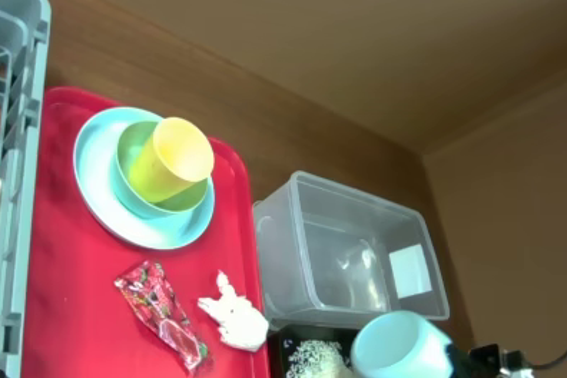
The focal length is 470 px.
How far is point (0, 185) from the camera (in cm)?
41.0
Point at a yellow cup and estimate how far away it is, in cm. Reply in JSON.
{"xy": [173, 163], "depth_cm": 48.1}
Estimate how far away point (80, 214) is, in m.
0.494
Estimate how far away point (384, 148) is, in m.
1.002
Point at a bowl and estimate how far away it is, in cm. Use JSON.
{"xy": [182, 202], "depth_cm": 52.8}
